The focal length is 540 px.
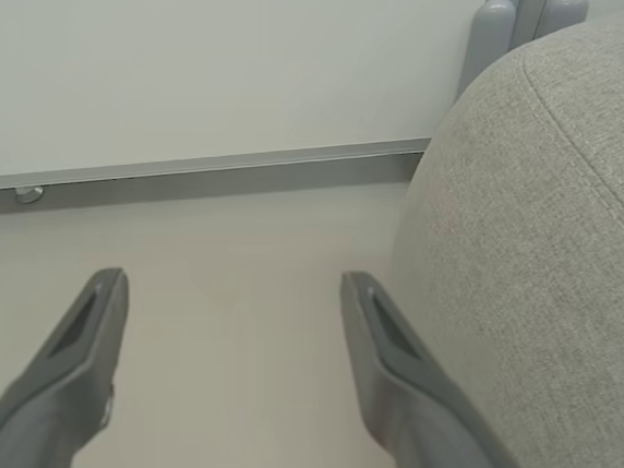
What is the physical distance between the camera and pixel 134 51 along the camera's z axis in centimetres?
51.4

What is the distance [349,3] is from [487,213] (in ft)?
1.085

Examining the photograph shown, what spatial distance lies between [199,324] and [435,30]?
37.6 centimetres

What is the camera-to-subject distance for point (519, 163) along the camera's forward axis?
0.849ft

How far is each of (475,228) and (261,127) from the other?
0.374 m

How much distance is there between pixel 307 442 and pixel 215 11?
403 mm

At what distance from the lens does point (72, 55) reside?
1.660 ft

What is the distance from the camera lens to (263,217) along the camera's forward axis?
2.154 feet

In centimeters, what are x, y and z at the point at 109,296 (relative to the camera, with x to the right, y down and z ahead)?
(-3.7, 1.2, 9.3)

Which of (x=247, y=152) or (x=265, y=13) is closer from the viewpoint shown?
(x=265, y=13)

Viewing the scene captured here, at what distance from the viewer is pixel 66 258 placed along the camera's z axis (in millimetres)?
606

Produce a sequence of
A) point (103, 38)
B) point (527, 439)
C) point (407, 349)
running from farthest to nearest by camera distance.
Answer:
point (103, 38), point (527, 439), point (407, 349)

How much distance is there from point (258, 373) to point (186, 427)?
0.277 feet

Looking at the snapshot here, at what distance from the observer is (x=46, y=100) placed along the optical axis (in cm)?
53.5

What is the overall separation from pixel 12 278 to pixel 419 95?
50.6 centimetres

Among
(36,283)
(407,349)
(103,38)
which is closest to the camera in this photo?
(407,349)

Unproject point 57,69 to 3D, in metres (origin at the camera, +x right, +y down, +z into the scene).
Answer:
(-0.259, -0.170, 0.513)

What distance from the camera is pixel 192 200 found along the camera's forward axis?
678mm

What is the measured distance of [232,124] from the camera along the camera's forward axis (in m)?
0.593

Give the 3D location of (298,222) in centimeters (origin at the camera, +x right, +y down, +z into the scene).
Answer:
(-1.7, -1.4, 65.5)

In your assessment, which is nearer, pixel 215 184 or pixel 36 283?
pixel 36 283

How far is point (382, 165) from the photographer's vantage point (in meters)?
0.731
